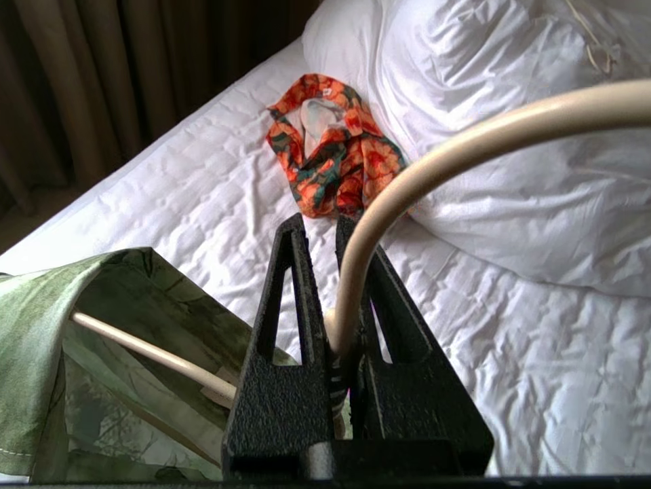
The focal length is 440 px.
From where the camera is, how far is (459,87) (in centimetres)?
82.2

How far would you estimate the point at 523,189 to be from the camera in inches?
32.21

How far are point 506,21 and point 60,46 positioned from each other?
3.982 ft

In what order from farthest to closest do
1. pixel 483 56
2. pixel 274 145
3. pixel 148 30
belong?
pixel 148 30, pixel 274 145, pixel 483 56

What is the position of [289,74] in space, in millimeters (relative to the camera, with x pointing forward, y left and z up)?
(1176, 101, 461)

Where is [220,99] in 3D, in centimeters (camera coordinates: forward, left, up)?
(110.2, 27.2, 37.3)

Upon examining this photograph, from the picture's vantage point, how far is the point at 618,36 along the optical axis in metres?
0.923

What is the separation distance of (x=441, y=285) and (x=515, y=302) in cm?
14.5

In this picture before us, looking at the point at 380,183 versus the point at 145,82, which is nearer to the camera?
the point at 380,183

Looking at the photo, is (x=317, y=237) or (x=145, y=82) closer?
(x=317, y=237)

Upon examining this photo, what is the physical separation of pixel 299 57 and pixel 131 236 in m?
0.714

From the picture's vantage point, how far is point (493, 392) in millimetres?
751

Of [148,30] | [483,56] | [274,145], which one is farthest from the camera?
[148,30]

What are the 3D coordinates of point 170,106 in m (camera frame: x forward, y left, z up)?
(1.641, 0.602, 0.532)

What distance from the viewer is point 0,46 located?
4.144 feet

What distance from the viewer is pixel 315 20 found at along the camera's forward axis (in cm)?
117.1

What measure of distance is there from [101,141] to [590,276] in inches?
58.45

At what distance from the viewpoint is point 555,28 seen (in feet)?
2.640

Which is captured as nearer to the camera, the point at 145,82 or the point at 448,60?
the point at 448,60

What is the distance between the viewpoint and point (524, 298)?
875 mm

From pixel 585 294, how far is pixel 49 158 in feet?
5.492

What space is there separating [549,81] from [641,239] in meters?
0.342

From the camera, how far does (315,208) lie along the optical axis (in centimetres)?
89.9
